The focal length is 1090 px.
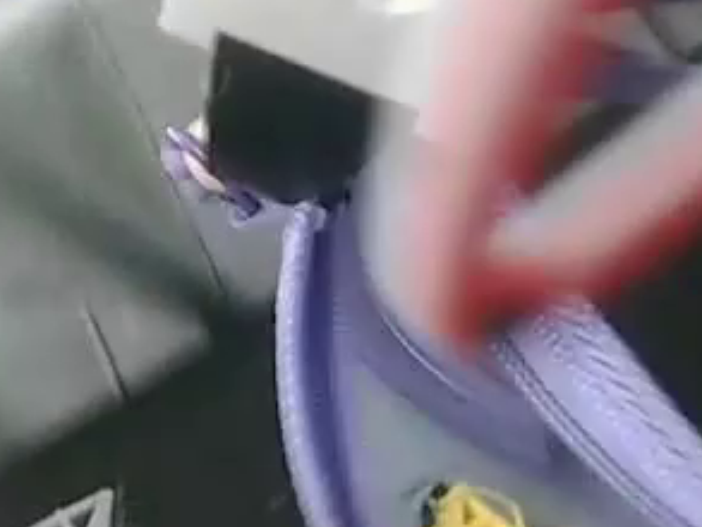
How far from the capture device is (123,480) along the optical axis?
1.588 ft

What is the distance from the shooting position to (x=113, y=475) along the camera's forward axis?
0.489 meters

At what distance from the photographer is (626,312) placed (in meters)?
0.412

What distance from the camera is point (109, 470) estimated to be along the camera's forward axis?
493mm
